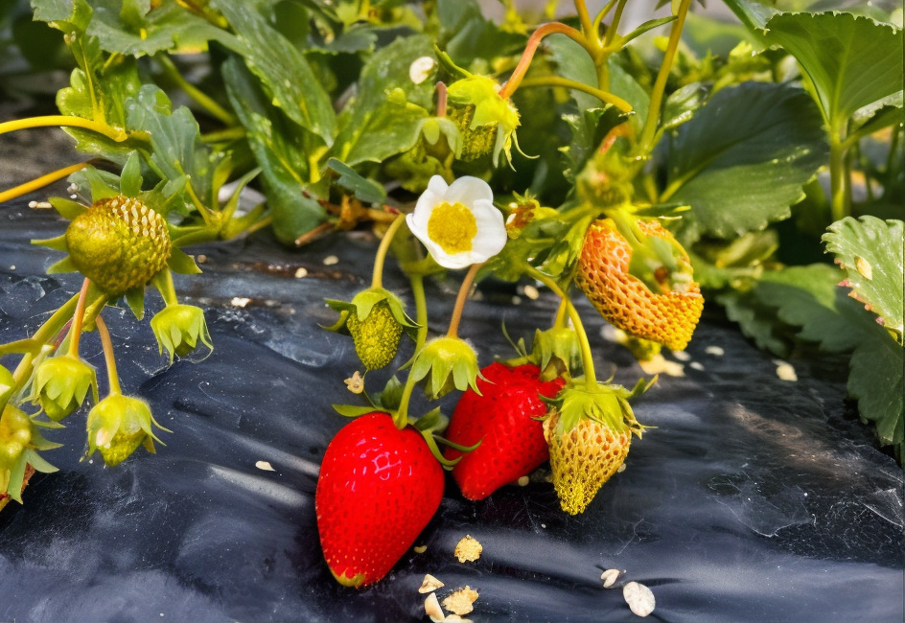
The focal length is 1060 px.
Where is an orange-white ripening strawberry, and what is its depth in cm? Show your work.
Position in the image: (633, 291)
Edges: (585, 239), (690, 336)
Size in pixels = √((690 − 585)² + (336 − 239)²) = 143 px
Physical size ≈ 3.8 cm
Distance from the camera = focal length × physical size / size in pixels = 1060 × 3.8 / 143 = 28.2 cm
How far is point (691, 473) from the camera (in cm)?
29.3
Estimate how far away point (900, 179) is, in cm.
39.4
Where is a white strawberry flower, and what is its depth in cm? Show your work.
Position in the image: (458, 222)
Edges: (421, 195), (498, 252)
Size in pixels = √((498 − 421)² + (252 − 195)²) = 96 px
Physical size ≈ 2.5 cm
Distance from the camera = focal length × physical size / size in pixels = 1060 × 2.5 / 96 = 27.6 cm
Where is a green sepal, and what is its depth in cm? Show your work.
Position in the image: (598, 405)
Edges: (545, 401), (655, 381)
Size in pixels = √((655 − 545)² + (401 − 381)²) = 112 px
Physical size ≈ 2.8 cm
Distance from the camera = focal length × physical size / size in pixels = 1060 × 2.8 / 112 = 26.5 cm
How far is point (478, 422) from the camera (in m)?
0.277
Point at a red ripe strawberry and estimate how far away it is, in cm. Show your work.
Position in the image: (374, 496)
Edges: (351, 585), (391, 418)
Size in pixels = √((391 − 351)² + (585 − 418)²) = 172 px
Physical size ≈ 4.2 cm
Distance from the camera = focal length × physical size / size in pixels = 1060 × 4.2 / 172 = 25.9 cm
